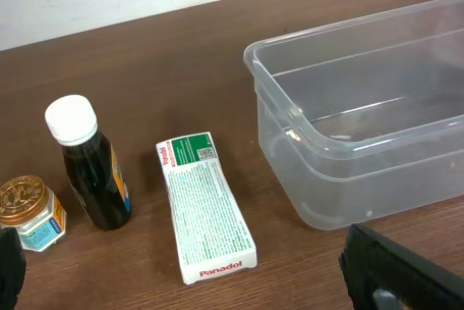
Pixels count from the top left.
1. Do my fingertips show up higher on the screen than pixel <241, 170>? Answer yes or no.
No
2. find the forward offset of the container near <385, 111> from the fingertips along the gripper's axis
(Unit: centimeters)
23.4 centimetres
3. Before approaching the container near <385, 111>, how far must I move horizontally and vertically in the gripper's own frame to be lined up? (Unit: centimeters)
Right by 20.1 centimetres, down by 5.9 centimetres
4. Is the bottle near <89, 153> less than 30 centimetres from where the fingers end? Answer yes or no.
Yes
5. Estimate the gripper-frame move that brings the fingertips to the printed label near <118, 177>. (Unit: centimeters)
Left by 5.1 centimetres, down by 7.3 centimetres, forward by 13.9 centimetres
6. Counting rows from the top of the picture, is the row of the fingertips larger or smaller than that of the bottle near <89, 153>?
Larger
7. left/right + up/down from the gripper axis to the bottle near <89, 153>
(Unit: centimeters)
Left by 6.4 centimetres, down by 4.1 centimetres
